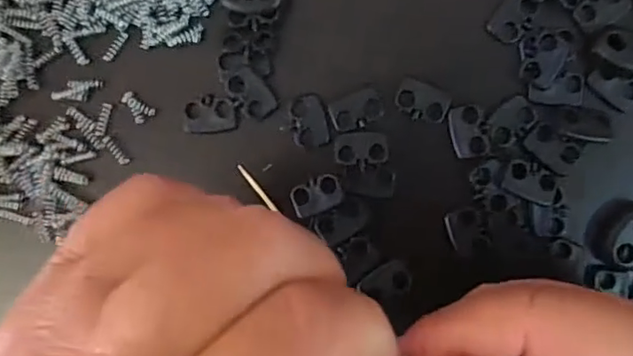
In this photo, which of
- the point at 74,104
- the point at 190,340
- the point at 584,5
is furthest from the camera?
the point at 74,104

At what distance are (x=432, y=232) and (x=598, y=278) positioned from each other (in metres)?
0.056

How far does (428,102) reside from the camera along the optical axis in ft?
0.607

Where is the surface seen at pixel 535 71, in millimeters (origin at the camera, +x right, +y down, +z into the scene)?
(71, -34, 177)

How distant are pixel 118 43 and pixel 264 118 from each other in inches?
2.21

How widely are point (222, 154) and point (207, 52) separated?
0.113ft

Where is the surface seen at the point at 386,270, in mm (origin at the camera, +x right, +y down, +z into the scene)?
(24, 31, 191)

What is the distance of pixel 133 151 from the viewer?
0.203 meters

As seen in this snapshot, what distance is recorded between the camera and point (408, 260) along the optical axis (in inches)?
7.50

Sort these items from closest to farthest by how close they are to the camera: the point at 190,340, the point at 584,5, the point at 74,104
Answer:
the point at 190,340
the point at 584,5
the point at 74,104

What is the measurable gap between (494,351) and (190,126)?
12.2cm

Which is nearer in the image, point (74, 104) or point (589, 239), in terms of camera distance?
point (589, 239)

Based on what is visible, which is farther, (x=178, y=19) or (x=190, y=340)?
(x=178, y=19)

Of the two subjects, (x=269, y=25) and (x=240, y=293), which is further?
(x=269, y=25)

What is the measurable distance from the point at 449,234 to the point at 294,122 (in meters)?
0.064

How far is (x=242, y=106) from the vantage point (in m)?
0.193

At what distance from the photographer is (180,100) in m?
0.199

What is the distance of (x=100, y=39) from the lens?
0.655 ft

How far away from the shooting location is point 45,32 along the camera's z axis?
0.658ft

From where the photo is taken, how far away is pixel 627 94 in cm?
17.6

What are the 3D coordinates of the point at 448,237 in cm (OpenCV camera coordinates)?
(4.4, 2.0, 18.8)

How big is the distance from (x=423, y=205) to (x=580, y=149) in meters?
0.054

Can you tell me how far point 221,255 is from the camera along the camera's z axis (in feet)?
0.355
